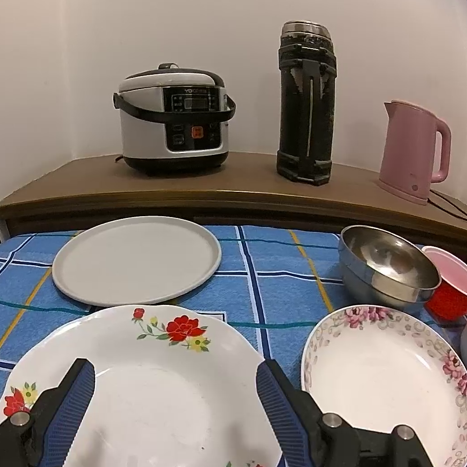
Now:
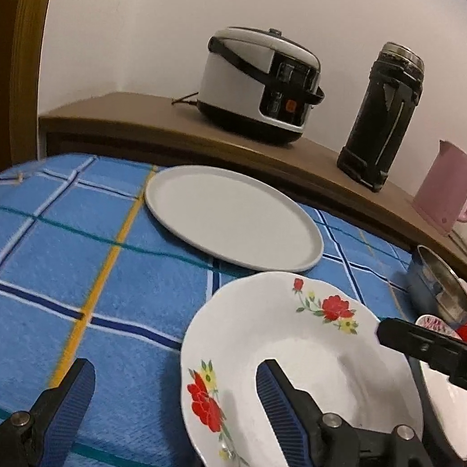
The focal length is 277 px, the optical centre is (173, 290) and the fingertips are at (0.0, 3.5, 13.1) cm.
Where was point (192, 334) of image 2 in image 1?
[21, 365]
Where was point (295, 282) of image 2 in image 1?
[135, 312]
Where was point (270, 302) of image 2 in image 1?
[108, 334]
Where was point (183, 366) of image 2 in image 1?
[7, 385]
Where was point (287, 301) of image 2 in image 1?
[127, 331]
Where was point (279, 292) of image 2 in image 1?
[118, 323]
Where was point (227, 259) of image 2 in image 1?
[101, 304]
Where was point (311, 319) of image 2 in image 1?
[156, 343]
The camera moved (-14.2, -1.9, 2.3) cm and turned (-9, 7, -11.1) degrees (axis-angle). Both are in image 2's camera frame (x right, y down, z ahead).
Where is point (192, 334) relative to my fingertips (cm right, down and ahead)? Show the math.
Same point in image 1: (21, 365)
Lens distortion: too large to triangulate
Depth by eye ≈ 13.6 cm
Right of the camera = (x - centre x) × depth / focal length = (192 - 173) × 13.6 / 277 = 0.9 cm
Down from the camera = (y - centre y) × depth / focal length = (334 - 290) × 13.6 / 277 = 2.2 cm
Offset = (right, down, depth) - fingertips = (0.9, 2.2, 13.6) - (0.0, 3.5, 13.1) = (0.9, -1.3, 0.5) cm
Between the fingers? maybe
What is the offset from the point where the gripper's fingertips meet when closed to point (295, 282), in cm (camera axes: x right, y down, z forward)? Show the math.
Same point in image 1: (135, 312)
Lens distortion: small
With the camera's turn undone = (135, 312) rotated by (9, -7, 11.1) degrees = (100, 257)
Parallax in x = 100 - 295 = -195 px
Pixels from centre = 100 - 173 = -73 px
Depth = (focal length × move right - pixels from centre × move ahead) / parallax = (277 × (-14.2) - (-73) × 2.3) / (-195) = (-3933.4 - (-167.9)) / (-195) = -3765.5 / (-195) = 19.3 cm
Right of the camera ≈ 9.1 cm
Down from the camera ≈ -0.6 cm
Offset = (right, down, depth) - fingertips = (9.1, -0.6, 19.3) - (0.0, 3.5, 13.1) = (9.1, -4.1, 6.2) cm
Between the fingers? no
